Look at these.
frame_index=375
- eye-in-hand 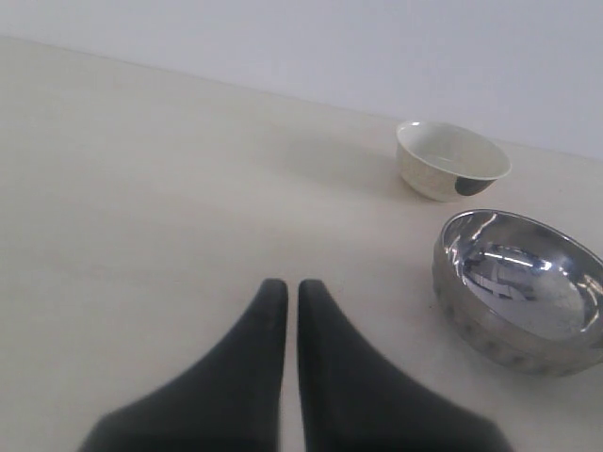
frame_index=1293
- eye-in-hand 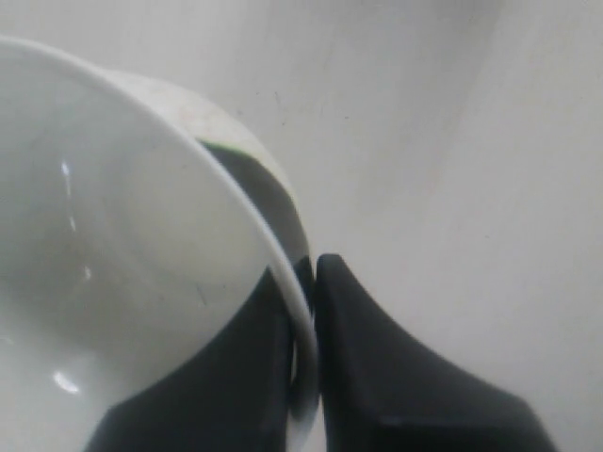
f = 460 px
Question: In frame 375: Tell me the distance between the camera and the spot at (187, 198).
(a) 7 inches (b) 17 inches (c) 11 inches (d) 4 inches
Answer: b

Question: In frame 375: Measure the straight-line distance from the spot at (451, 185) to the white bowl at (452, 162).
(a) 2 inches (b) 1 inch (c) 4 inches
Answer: c

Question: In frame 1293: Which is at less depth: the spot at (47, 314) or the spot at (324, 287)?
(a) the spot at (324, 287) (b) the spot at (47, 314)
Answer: a

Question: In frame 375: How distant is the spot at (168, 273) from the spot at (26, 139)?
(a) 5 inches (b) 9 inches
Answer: b

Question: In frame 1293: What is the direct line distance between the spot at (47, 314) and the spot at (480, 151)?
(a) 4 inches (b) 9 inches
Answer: b

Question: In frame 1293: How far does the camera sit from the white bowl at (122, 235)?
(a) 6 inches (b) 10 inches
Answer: a

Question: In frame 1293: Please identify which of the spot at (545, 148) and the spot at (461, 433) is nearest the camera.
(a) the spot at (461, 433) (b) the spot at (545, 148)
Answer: a

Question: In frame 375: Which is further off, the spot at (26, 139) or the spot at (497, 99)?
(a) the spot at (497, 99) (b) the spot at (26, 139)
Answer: a

